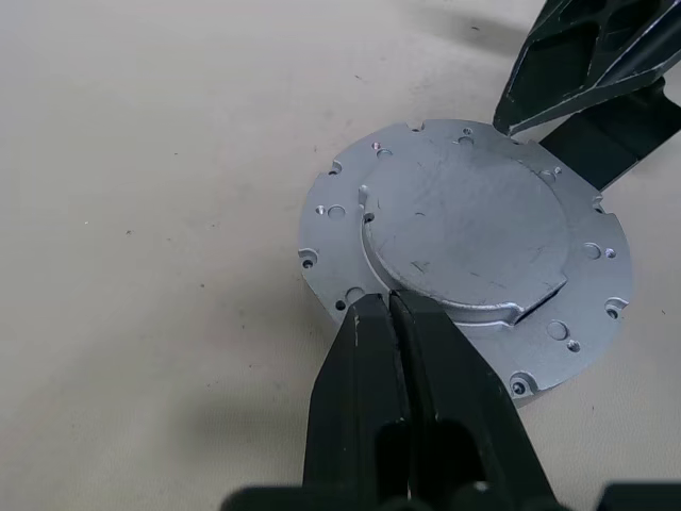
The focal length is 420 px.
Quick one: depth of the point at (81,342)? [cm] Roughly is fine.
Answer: 12 cm
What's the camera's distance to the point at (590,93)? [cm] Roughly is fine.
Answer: 12 cm
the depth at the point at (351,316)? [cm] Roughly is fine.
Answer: 9 cm
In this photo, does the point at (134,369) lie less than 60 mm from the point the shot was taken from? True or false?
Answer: False
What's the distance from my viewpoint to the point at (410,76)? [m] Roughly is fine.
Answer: 0.18 m
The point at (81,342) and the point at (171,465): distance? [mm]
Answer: 45 mm
